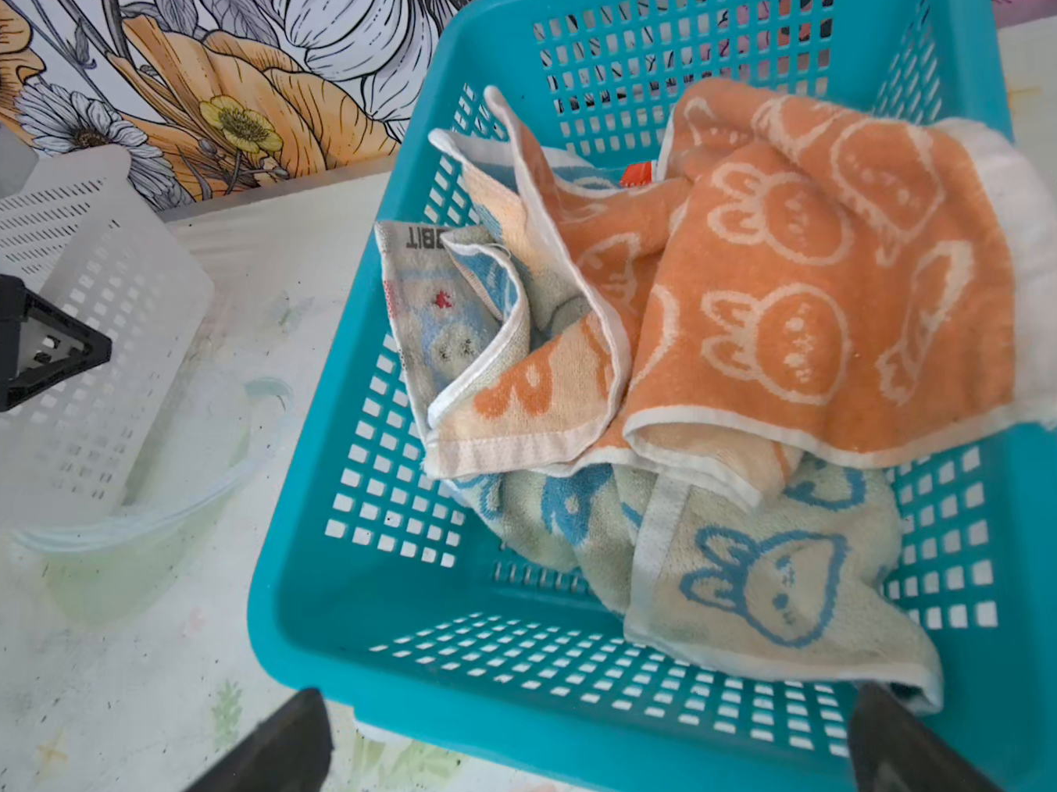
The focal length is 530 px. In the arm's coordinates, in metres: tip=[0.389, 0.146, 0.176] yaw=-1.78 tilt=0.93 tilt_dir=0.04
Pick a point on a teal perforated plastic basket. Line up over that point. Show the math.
Teal perforated plastic basket: at (469, 647)
Going straight down, the gripper lands at: (669, 695)
Gap right in the image ≈ -0.081 m
Gap up in the image ≈ 0.016 m
Image right, in the arm's axes = (cos(yaw), sin(yaw)) = (cos(-1.78), sin(-1.78)) = (-0.208, -0.978)
Image up, in the arm's axes = (-sin(yaw), cos(yaw)) = (0.978, -0.208)
Move = gap right × image right + gap up × image up = -0.081 × (-0.208, -0.978) + 0.016 × (0.978, -0.208) = (0.032, 0.076) m
Goal = tip + move = (0.389, 0.146) + (0.032, 0.076) = (0.421, 0.222) m
Length of the move = √(0.032² + 0.076²) = 0.082 m
Lined up before the move (within 0.02 m)? 0.082 ≥ 0.02, so no
